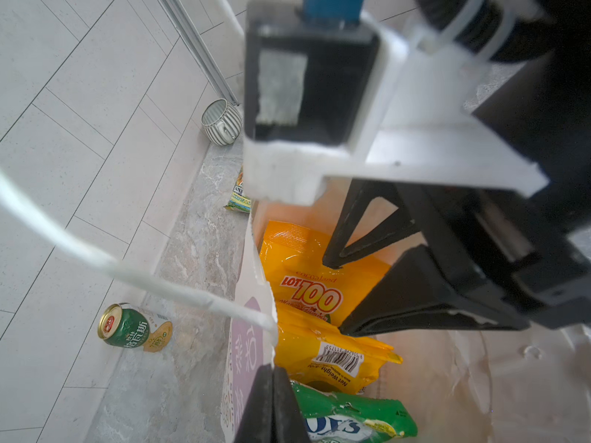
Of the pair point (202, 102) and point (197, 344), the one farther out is point (202, 102).
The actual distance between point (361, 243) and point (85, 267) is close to 54.5 centimeters.
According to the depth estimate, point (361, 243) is 15.6 centimeters from the camera.
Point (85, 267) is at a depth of 44.2 centimeters.
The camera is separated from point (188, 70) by 68.1 centimeters.
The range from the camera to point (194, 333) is 43.8 centimeters.
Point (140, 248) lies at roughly 54.6 centimeters from the camera.
